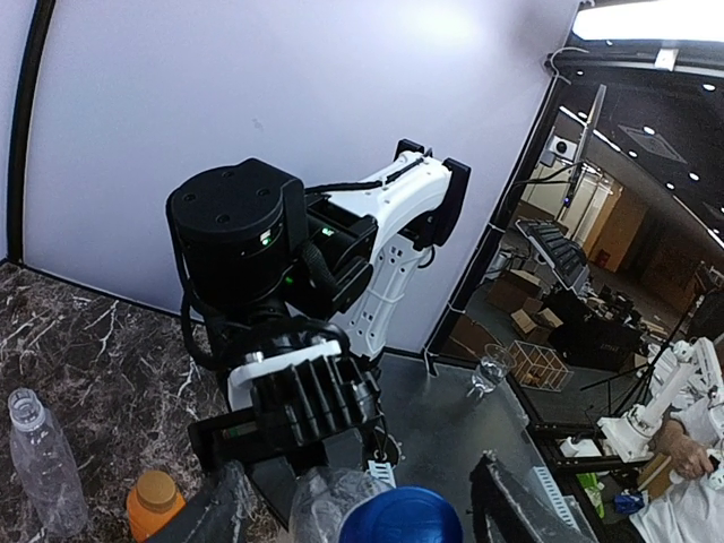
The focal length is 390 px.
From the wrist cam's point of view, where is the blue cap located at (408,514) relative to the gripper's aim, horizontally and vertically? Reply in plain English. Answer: Just 1.2 centimetres to the right and 0.3 centimetres down.
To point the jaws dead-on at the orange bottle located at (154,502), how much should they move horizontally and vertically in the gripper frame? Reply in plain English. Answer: Adjust 18.5 centimetres to the left and 22.0 centimetres down.
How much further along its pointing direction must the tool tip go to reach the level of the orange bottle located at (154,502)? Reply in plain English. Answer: 10.8 centimetres from the fingertips.
